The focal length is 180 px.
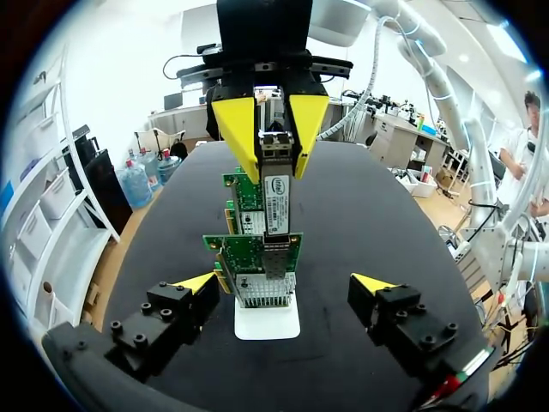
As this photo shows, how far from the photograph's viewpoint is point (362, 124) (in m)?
2.045

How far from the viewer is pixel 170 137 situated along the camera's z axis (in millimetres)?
1645

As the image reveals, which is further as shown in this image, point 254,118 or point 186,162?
point 186,162

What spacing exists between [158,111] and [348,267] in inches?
118.08

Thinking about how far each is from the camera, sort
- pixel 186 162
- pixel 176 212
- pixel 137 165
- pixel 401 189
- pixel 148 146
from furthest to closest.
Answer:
pixel 148 146
pixel 137 165
pixel 186 162
pixel 401 189
pixel 176 212

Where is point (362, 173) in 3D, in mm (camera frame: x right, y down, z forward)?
(239, -109, 501)

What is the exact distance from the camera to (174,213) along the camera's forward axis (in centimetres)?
33.4

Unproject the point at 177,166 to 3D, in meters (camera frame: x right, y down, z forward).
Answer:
(-0.937, -0.391, 1.384)

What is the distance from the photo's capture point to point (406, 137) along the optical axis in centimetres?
154.9

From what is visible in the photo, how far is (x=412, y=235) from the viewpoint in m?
0.315

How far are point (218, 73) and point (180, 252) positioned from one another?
0.878 ft

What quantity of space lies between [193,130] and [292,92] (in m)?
3.373

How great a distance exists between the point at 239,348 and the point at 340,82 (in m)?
3.178

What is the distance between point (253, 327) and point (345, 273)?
15.5cm

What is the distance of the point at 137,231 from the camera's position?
286 millimetres

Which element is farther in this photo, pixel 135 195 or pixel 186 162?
pixel 135 195

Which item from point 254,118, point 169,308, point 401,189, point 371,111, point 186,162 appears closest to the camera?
point 169,308

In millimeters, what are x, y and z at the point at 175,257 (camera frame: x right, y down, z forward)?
(-179, 80, 254)

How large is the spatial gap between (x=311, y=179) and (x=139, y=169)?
66.75 inches

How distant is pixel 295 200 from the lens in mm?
384

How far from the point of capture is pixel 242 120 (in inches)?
4.03

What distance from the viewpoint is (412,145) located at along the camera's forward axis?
63.31 inches

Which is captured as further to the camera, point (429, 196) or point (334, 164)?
point (429, 196)
